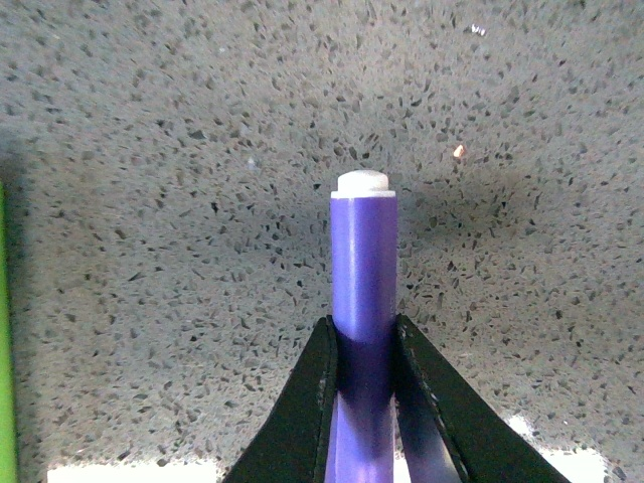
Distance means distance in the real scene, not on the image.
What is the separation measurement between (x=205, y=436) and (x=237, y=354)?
1.02 inches

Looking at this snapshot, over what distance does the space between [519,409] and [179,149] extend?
0.406 ft

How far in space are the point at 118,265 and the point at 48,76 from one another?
55 mm

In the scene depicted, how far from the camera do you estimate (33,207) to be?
0.112m

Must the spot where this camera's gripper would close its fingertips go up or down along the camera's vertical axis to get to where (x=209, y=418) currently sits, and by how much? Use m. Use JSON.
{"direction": "down", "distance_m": 0.028}

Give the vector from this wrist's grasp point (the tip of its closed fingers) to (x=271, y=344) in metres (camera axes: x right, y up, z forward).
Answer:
(-0.023, -0.006, 0.013)

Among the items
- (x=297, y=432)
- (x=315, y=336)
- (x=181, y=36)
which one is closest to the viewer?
(x=297, y=432)

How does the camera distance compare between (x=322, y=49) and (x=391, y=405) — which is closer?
(x=391, y=405)

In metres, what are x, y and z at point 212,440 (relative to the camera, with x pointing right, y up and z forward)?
(-0.032, -0.056, 0.116)

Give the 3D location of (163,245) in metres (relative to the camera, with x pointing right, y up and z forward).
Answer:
(-0.045, 0.001, 0.113)

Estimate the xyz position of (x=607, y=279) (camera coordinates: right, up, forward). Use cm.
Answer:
(8.3, -0.9, 11.6)

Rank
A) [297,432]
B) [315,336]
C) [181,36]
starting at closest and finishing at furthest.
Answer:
[297,432] < [315,336] < [181,36]

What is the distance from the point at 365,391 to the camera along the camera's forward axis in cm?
8.7

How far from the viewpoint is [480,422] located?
64 millimetres

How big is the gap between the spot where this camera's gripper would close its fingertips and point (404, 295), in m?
0.021

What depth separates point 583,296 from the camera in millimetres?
117

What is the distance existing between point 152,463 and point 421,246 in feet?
0.329

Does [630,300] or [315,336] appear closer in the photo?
[315,336]

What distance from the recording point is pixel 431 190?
0.114 metres

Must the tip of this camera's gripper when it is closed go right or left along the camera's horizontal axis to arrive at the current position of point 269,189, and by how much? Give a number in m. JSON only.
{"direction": "left", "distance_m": 0.024}

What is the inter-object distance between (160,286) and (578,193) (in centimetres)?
12.2

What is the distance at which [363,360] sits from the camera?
8.7 cm

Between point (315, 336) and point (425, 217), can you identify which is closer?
point (315, 336)

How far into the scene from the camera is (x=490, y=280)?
0.116 meters

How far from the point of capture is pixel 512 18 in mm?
111

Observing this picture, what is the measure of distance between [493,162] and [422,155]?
2.1 cm

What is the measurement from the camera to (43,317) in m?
0.113
